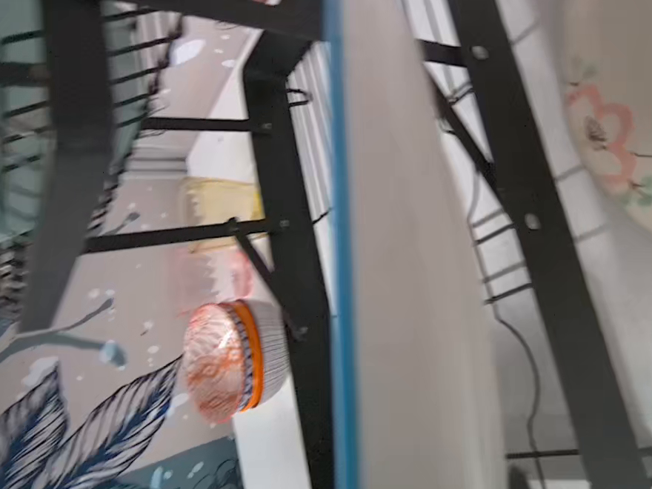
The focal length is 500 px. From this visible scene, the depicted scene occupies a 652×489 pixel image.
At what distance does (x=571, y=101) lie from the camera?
9.73 inches

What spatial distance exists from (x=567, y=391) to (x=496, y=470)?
17.5cm

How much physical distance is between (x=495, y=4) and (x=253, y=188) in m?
0.410

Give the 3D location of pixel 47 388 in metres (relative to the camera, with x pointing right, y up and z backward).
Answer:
(-0.371, -0.185, -0.843)

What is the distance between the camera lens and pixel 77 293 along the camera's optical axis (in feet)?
2.945

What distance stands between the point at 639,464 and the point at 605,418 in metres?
0.030

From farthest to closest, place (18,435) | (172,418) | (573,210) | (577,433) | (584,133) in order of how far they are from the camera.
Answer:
1. (172,418)
2. (18,435)
3. (573,210)
4. (584,133)
5. (577,433)

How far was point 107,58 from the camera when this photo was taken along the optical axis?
0.176 meters

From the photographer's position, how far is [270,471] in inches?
28.76

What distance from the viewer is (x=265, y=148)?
514 mm

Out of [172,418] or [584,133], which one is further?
[172,418]

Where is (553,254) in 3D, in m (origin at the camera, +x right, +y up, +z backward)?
(0.116, -0.005, -0.237)

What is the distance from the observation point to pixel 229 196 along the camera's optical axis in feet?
2.045

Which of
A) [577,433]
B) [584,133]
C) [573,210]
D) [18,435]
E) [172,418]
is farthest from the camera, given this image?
[172,418]

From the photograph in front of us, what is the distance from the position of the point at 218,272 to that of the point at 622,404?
68.0 cm

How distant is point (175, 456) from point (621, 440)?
772 millimetres

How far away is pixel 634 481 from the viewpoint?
0.218 metres

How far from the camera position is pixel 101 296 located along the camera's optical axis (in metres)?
0.909

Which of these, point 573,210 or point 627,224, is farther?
point 573,210

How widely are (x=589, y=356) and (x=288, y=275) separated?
299 mm

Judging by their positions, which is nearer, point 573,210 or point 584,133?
point 584,133

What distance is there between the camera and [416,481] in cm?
6.2

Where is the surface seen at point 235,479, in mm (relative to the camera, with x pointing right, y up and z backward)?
(-130, -351, -893)
